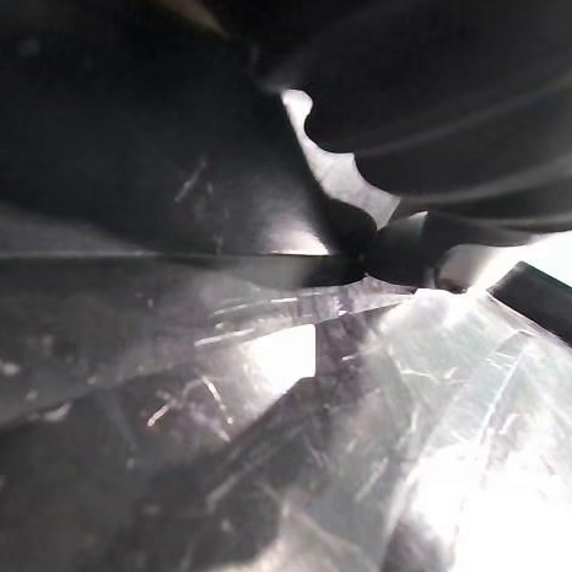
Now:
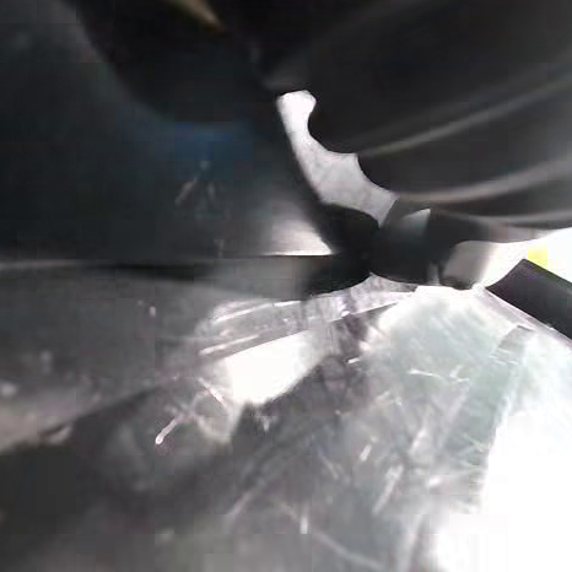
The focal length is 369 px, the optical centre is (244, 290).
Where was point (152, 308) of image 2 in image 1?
moved
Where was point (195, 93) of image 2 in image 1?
on the gripper
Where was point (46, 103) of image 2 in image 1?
on the gripper
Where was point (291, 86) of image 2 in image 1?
on the gripper
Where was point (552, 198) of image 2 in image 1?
on the gripper
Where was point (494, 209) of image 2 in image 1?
on the gripper
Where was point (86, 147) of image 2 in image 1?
on the gripper
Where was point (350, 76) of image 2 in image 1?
on the gripper
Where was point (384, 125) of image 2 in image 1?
on the gripper
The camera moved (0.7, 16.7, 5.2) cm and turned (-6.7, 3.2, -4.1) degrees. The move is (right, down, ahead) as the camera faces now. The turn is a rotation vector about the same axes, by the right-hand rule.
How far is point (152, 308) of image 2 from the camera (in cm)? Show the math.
Same point in image 1: it moved, so can't triangulate
Depth by eye: about 6.5 cm
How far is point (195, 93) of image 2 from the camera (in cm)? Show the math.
Same point in image 1: it moves with the camera, so can't triangulate
Depth by eye: about 6.9 cm
